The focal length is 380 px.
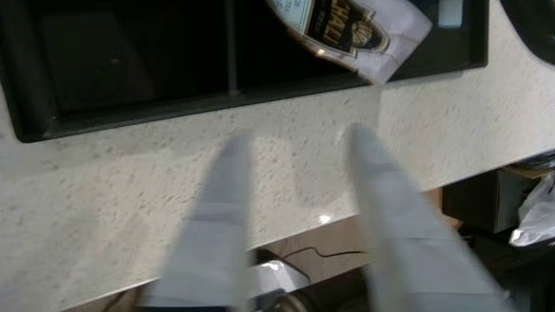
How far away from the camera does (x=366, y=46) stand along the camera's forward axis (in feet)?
0.583

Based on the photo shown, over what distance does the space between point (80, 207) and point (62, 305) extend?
0.061m

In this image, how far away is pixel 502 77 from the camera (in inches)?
15.30

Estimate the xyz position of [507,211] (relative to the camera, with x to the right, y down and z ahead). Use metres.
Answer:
(0.893, 0.217, 1.496)

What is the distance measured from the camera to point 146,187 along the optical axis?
231mm

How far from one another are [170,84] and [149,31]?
31 mm

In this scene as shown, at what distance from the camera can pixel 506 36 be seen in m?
0.381

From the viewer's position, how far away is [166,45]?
0.213 m

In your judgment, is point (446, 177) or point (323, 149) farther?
point (446, 177)

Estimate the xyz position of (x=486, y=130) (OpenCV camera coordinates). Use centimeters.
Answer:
(21.2, -2.6, 39.2)

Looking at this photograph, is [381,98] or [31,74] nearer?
[31,74]

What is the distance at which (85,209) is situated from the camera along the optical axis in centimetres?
21.6

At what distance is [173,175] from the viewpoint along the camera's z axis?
0.238m

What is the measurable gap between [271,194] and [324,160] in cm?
5.1

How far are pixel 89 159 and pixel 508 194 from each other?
1613 mm

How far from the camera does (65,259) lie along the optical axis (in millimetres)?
215

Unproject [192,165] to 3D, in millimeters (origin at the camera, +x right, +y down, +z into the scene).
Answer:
(-56, 6, 243)

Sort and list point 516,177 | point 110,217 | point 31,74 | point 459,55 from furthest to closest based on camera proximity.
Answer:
point 516,177, point 459,55, point 110,217, point 31,74

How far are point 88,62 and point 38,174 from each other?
0.223 feet

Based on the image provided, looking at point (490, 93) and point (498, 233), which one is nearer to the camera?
point (490, 93)

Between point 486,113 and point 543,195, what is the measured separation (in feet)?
4.531

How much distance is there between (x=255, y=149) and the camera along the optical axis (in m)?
0.263

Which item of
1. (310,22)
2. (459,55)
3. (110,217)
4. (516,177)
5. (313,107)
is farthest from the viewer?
(516,177)
